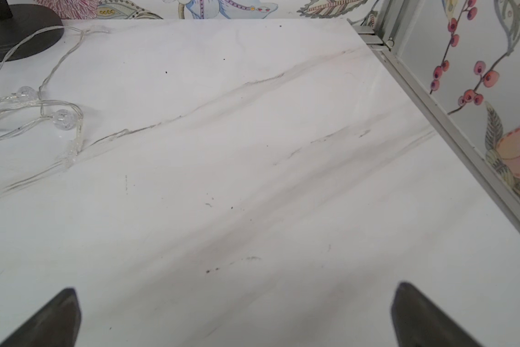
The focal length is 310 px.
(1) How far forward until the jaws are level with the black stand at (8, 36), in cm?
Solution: 28.4
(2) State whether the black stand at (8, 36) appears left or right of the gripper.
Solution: left
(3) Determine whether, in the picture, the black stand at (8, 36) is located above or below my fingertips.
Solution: above
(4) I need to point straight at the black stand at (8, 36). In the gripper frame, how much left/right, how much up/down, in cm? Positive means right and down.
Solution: (-24.9, -2.8)
